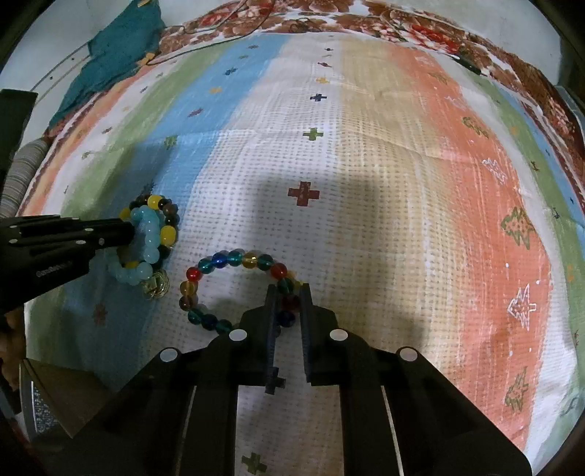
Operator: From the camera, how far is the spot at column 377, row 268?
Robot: 12.0cm
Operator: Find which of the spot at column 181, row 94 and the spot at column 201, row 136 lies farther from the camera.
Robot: the spot at column 181, row 94
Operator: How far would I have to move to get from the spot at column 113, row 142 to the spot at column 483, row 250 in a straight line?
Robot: 41.7cm
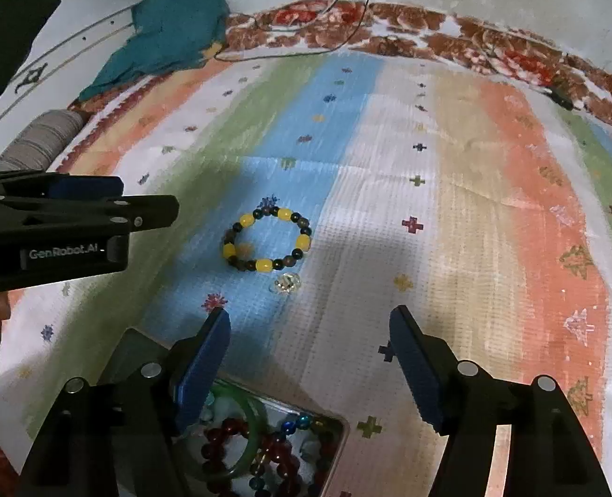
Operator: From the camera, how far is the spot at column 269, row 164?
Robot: 31.8cm
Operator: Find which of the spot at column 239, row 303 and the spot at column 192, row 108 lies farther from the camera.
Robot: the spot at column 192, row 108
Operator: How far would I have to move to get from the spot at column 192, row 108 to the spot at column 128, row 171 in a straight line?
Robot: 16.9cm
